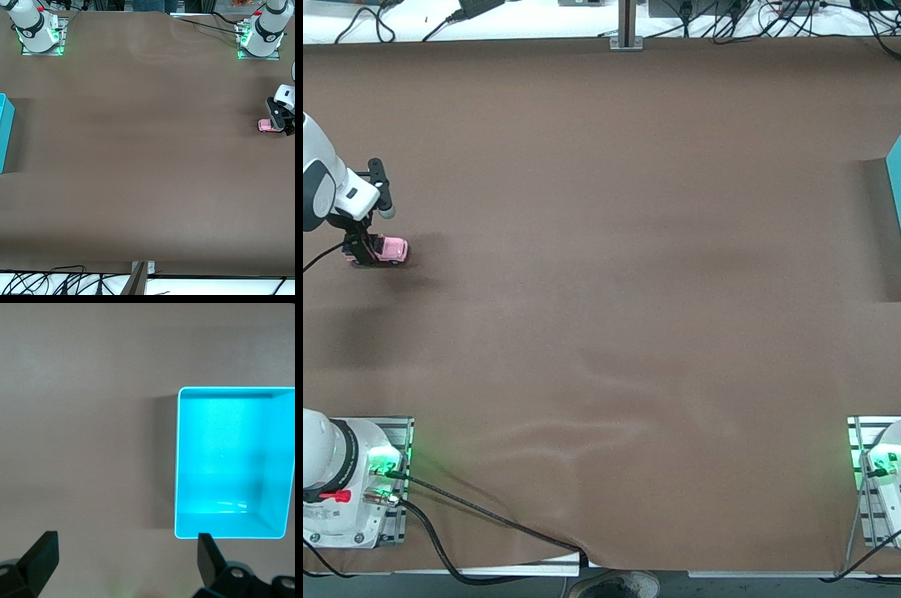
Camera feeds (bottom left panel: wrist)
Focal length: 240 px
| forward end effector travel left to the bin @ (292, 463) | 31.9 centimeters |
| the bin @ (292, 463) left or right of hand | right |
